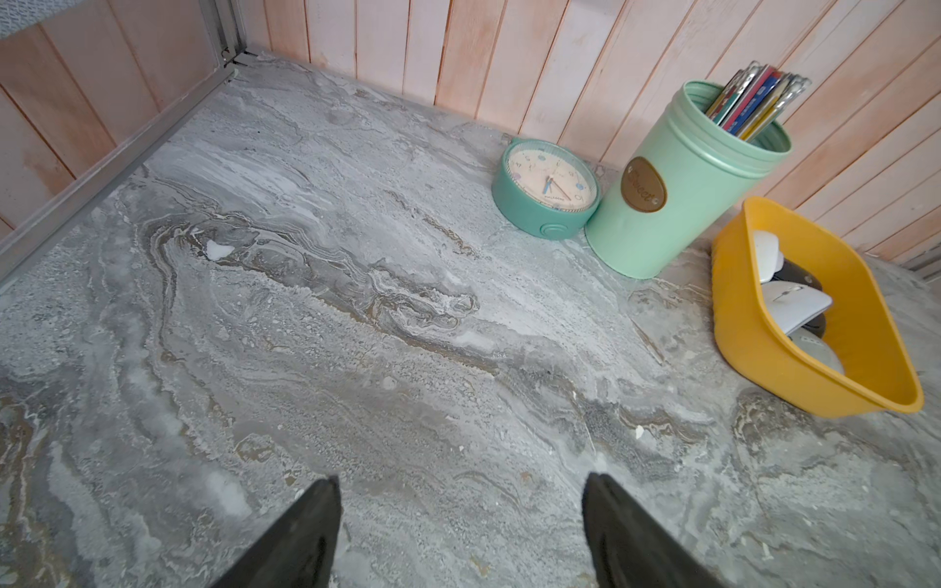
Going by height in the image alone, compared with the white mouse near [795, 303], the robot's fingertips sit lower.
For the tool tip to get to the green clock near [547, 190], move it 94 mm to the right, 25 mm up and 314 mm forward.
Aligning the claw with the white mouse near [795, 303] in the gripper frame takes 335 mm to the right and 63 mm down.
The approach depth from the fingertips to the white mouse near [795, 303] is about 231 mm.
